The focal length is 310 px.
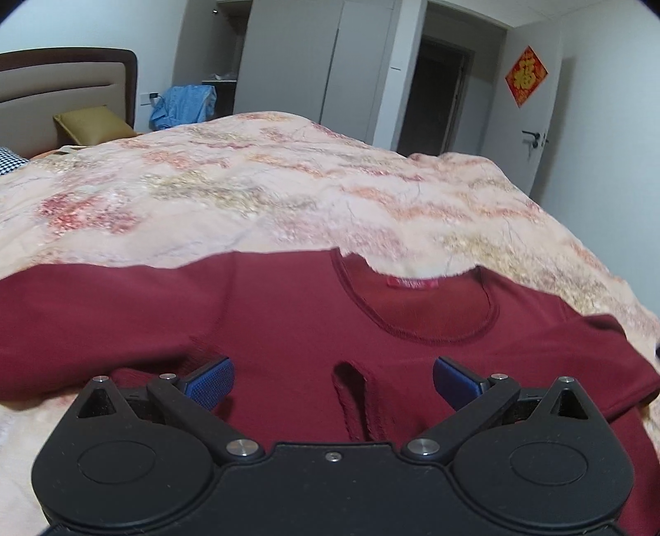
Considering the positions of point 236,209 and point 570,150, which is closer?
point 236,209

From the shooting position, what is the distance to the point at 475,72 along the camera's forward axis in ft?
9.695

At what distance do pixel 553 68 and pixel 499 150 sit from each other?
3.016ft

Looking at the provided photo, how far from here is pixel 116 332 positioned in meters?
0.156

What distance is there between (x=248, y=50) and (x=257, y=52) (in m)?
0.105

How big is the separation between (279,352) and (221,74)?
349.5 centimetres

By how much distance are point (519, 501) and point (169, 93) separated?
283.2 centimetres

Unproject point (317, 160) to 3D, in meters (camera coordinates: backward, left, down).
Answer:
(-0.856, 0.051, -0.362)

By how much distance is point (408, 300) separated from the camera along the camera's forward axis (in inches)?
11.32

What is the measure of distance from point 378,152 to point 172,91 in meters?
1.964

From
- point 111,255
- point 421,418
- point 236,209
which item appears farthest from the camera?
point 236,209

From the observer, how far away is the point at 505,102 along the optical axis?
78.78 inches

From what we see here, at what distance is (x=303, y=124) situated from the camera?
1.350m

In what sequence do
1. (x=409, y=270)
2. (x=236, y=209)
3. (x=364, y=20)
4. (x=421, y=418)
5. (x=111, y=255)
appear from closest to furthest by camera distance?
(x=421, y=418) < (x=111, y=255) < (x=409, y=270) < (x=236, y=209) < (x=364, y=20)

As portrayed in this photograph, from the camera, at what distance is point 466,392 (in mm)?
108

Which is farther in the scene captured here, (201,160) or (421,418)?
(201,160)

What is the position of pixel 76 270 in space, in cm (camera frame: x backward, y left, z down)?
(-19.2, 21.6, -1.2)

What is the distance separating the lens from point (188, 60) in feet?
6.717

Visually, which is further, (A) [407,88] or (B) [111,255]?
(A) [407,88]

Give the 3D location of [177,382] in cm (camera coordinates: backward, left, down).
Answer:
(-9.6, 5.6, 3.5)

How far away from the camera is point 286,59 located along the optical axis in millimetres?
2167

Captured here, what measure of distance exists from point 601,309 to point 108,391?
0.549 meters

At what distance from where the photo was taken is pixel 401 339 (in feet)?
0.800
